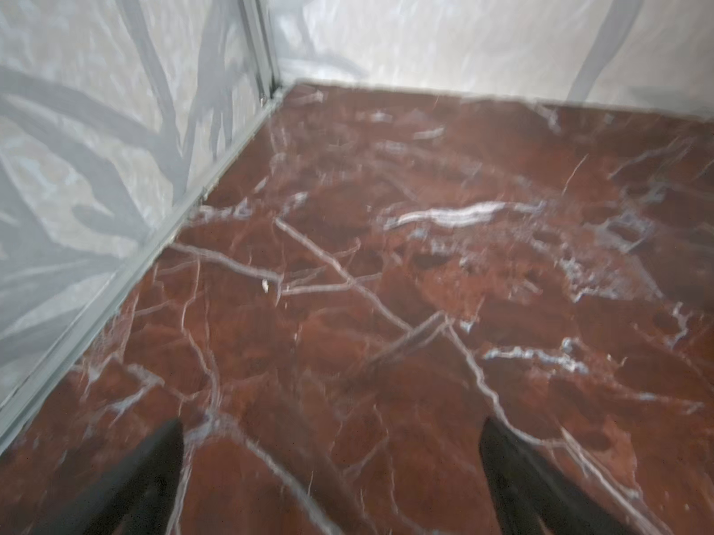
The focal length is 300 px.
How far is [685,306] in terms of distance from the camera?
20.5 cm

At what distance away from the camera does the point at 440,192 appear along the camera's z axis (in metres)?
0.266

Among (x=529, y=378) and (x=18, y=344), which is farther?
(x=18, y=344)

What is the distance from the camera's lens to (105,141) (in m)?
0.247

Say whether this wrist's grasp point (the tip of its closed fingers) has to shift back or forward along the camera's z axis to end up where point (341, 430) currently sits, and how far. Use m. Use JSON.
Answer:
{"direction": "forward", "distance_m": 0.068}

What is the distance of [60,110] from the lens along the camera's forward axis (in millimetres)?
211

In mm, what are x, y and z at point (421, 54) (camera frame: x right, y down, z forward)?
(77, -241, 370)

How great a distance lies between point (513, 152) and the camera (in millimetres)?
295

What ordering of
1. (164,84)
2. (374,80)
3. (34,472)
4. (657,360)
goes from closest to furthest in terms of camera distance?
(34,472), (657,360), (164,84), (374,80)

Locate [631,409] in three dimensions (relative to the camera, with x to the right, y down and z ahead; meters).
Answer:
(0.142, 0.069, 0.171)

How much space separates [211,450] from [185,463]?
1.4 centimetres

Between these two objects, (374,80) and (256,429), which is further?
(374,80)

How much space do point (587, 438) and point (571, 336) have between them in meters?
0.054

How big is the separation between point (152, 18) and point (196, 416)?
331mm

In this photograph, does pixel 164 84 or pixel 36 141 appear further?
pixel 164 84

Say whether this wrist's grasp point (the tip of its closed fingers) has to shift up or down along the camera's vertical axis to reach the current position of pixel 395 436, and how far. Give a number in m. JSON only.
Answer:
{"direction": "down", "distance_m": 0.033}

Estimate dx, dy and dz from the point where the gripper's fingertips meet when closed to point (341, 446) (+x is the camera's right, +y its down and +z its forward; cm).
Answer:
(0.1, 3.7, 6.4)

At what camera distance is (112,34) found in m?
0.235

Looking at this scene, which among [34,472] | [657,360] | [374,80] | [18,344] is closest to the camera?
[34,472]

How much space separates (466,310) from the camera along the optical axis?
0.203 meters

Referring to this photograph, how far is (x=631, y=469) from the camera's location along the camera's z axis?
0.155 meters

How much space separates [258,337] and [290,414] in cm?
5.1

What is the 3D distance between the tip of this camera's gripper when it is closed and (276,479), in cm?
8.1

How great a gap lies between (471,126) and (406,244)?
0.551 ft

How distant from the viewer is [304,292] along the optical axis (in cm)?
21.0

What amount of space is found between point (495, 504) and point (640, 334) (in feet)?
0.552

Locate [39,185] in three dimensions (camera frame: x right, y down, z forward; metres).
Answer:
(-0.243, -0.059, 0.208)
